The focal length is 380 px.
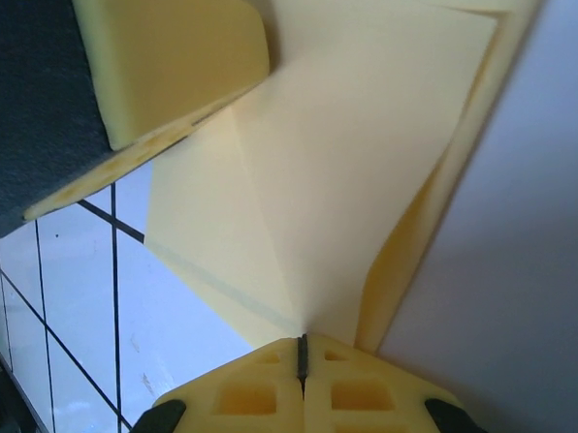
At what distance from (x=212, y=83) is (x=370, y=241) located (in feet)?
0.15

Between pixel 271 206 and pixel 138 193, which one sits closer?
pixel 271 206

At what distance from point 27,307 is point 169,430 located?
273mm

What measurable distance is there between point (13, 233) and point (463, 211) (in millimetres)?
299

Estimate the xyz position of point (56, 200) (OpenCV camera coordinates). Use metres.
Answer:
(-0.045, -0.003, 0.075)

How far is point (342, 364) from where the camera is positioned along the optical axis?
75 mm

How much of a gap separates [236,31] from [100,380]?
19.1 centimetres

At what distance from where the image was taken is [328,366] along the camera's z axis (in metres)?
0.07

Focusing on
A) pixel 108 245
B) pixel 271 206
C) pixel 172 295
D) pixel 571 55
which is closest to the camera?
pixel 571 55

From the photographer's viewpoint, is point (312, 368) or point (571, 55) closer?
point (571, 55)

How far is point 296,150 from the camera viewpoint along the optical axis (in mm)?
89

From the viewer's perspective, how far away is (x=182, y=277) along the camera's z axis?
0.426 ft

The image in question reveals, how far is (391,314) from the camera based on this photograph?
0.08 meters

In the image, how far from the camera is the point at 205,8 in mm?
72

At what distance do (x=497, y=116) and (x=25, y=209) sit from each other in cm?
8.2

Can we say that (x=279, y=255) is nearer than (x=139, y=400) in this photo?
Yes

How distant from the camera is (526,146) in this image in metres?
0.06

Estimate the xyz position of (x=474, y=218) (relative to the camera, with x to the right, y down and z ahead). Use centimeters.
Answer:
(3.2, 0.0, 6.5)

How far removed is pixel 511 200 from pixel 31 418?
38.9cm

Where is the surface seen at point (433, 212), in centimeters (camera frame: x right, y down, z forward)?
(2.7, -0.1, 7.0)

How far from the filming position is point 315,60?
0.268ft

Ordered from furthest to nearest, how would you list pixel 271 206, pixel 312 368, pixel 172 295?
pixel 172 295 > pixel 271 206 > pixel 312 368

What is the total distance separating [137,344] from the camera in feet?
0.53
